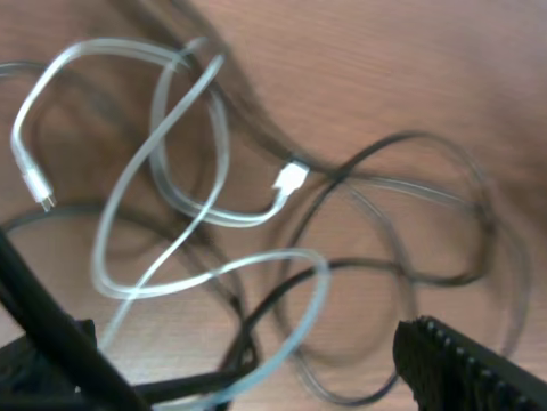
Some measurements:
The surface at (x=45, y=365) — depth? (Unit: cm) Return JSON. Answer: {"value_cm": 6.7}
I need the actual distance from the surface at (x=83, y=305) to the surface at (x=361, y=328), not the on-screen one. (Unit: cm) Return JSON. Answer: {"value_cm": 18.4}
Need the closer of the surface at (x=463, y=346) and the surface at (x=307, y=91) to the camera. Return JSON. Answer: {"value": "surface at (x=463, y=346)"}
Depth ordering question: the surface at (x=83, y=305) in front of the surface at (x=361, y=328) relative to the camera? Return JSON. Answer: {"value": true}
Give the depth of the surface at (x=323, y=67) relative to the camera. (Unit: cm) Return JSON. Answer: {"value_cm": 29.0}
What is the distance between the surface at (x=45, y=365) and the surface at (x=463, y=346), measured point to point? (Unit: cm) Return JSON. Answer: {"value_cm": 8.2}
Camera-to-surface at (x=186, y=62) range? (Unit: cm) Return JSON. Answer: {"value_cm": 24.4}
